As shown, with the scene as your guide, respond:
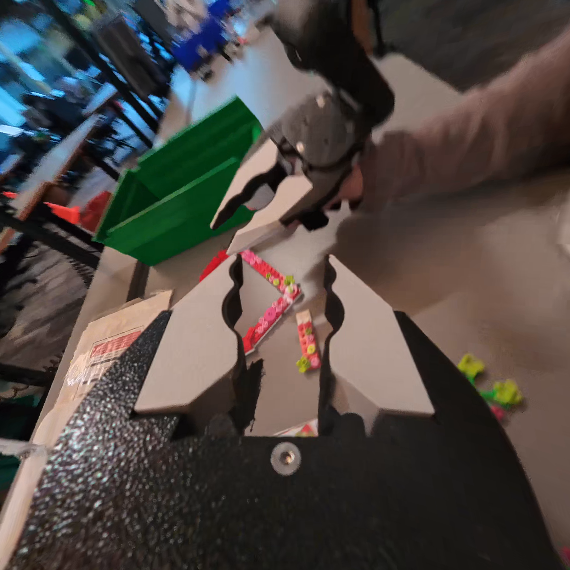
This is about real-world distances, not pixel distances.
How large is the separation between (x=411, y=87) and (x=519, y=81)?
0.24 m

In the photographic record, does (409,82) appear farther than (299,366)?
Yes

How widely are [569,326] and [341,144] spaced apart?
0.22m

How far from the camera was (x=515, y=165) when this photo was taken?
236 millimetres

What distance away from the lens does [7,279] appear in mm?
1381

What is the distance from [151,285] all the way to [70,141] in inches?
114.25

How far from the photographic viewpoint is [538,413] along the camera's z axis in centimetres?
17.1

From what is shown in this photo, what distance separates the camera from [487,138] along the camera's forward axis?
0.737ft

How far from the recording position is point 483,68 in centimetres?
144.7

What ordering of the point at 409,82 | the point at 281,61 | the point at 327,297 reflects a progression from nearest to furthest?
the point at 327,297
the point at 409,82
the point at 281,61

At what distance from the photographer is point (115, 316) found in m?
0.45

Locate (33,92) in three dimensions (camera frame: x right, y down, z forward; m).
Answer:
(-3.925, -2.995, 3.877)

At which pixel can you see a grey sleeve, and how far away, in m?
(471, 137), 0.225 m

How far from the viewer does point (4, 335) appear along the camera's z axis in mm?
2761

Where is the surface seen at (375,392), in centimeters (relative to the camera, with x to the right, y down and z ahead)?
(2.3, 2.8, 6.6)

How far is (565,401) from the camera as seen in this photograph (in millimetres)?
169

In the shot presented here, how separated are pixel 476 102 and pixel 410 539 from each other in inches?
12.33

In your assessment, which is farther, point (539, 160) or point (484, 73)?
point (484, 73)

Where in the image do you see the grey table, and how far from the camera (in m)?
(439, 274), 0.244 m
